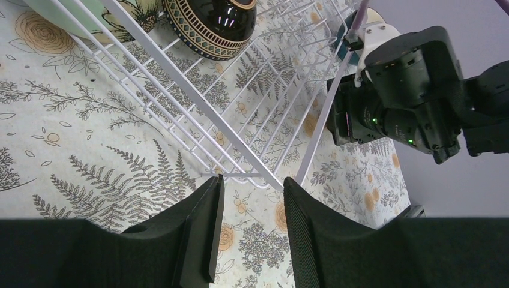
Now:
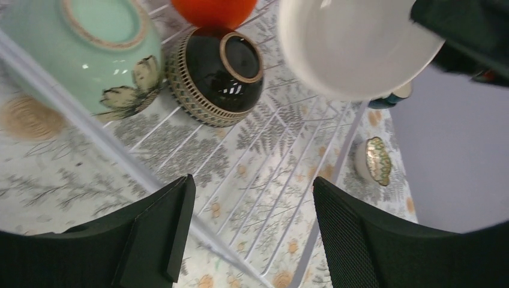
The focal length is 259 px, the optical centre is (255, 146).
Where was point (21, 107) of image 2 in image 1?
[34, 20]
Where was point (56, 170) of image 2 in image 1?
[72, 82]
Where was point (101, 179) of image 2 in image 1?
[114, 96]
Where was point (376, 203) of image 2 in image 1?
[364, 155]
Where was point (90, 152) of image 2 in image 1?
[101, 71]
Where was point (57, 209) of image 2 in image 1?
[76, 117]
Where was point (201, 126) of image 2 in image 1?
[201, 59]
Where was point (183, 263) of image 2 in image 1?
[193, 181]
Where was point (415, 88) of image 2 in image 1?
hidden
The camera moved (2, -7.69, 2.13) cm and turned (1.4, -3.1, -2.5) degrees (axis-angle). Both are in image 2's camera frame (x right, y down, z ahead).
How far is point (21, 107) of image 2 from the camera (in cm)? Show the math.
Same point in image 1: (34, 20)
Lens distortion: small
With the camera's turn undone = (34, 20) rotated by (-1.4, 3.1, 2.5) degrees = (65, 24)
Shift in y = 24 - 107 = -83 px
Pixels from centre = 24 - 146 = -122 px
Depth = (focal length * move down - pixels from centre * move ahead) / shift = (259 * (-7.69) - (-122) * 2.13) / (-83) = (-1991.71 - (-259.86)) / (-83) = -1731.85 / (-83) = 20.9 cm
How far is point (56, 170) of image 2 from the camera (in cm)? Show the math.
Same point in image 1: (72, 82)
Lens distortion: small
With the camera's turn undone = (72, 82) rotated by (-1.4, 3.1, 2.5) degrees = (96, 84)
Shift in y = 84 - 170 = -86 px
Pixels from centre = 84 - 146 = -62 px
Depth = (focal length * move down - pixels from centre * move ahead) / shift = (259 * (-7.69) - (-62) * 2.13) / (-86) = (-1991.71 - (-132.06)) / (-86) = -1859.65 / (-86) = 21.6 cm
